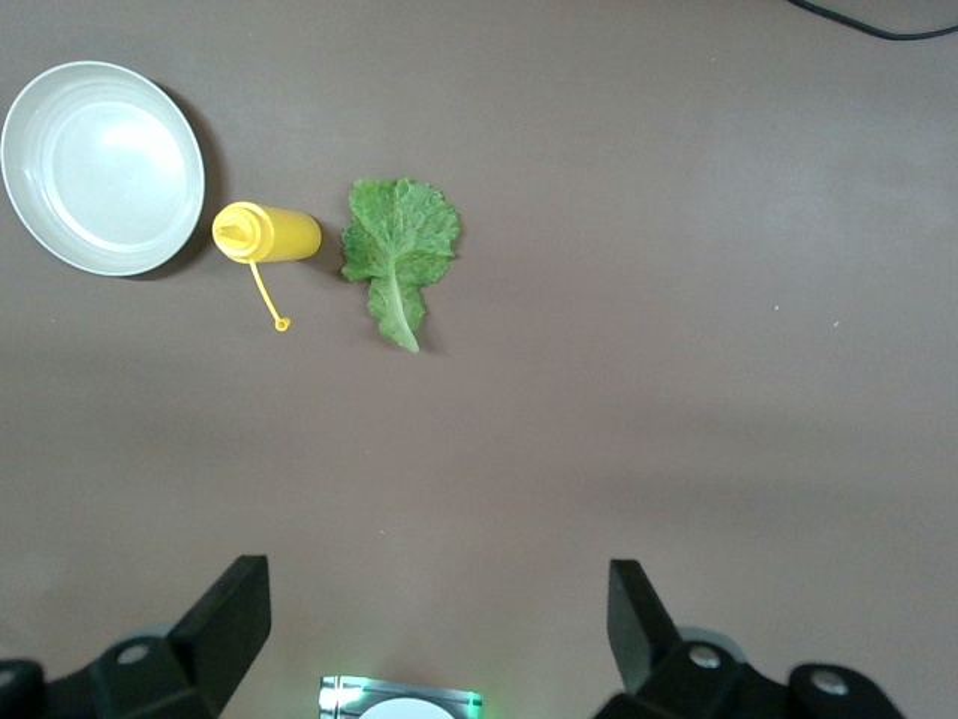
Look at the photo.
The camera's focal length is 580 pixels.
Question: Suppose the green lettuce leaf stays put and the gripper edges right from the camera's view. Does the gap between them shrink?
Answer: no

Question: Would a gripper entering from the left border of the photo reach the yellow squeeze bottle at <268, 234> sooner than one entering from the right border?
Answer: yes

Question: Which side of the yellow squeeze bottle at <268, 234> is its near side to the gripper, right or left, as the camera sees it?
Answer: right

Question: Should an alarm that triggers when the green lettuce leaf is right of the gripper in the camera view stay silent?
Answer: yes

